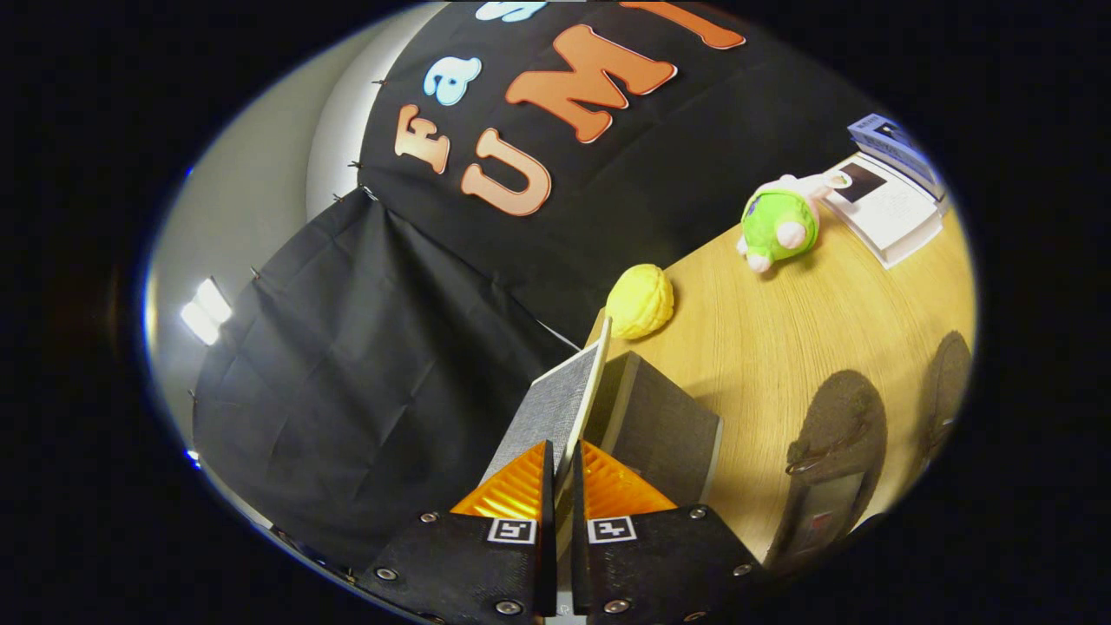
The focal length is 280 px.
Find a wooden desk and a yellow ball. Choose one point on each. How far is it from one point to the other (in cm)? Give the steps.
Wooden desk: pixel (782, 330), depth ≈ 28.6 cm
Yellow ball: pixel (640, 300), depth ≈ 51.6 cm
Offset in the image plane ≈ 14.9 cm
Depth offset = 51.6 - 28.6 = 23.0 cm
Total distance = √(offset in the image plane² + depth offset²) = √(14.9² + 23.0²) = 27.4 cm
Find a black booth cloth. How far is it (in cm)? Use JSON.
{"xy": [364, 365], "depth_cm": 83.8}
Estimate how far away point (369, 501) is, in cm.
59.7
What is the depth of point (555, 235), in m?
0.908
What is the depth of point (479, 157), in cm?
75.8
